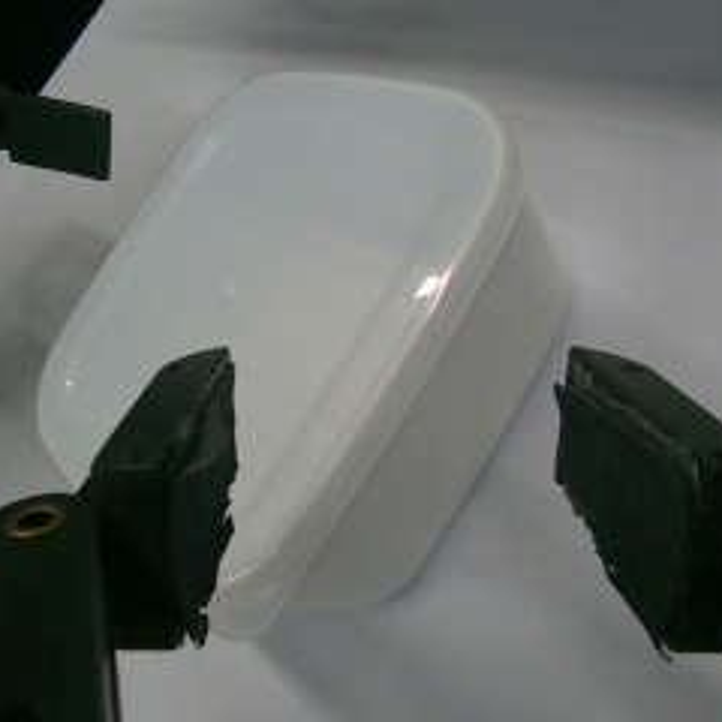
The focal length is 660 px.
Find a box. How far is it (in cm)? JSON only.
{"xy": [308, 317], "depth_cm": 13.8}
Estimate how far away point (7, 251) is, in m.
0.378
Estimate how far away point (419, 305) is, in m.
0.122
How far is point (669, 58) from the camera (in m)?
0.190
